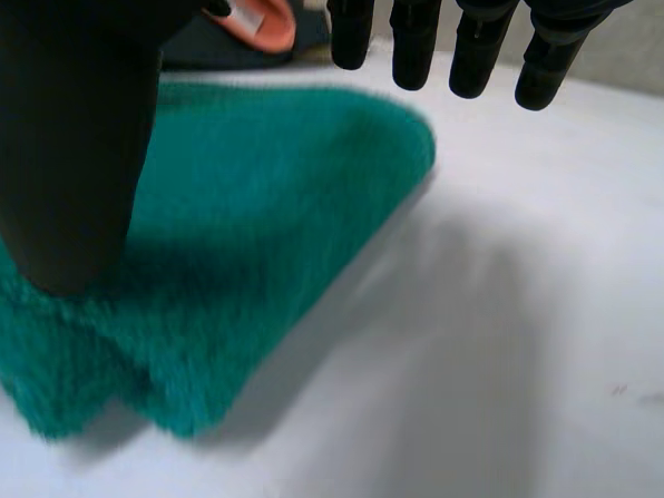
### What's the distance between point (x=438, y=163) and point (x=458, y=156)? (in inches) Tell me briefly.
It's about 0.8 inches.

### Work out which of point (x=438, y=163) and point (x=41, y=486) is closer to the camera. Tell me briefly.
Closer: point (x=41, y=486)

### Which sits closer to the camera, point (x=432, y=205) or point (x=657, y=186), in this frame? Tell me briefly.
Point (x=432, y=205), by the look of it.

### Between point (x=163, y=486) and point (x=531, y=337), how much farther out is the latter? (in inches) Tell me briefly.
1.9 inches, approximately.

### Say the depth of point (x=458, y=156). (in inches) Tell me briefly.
11.8 inches from the camera.

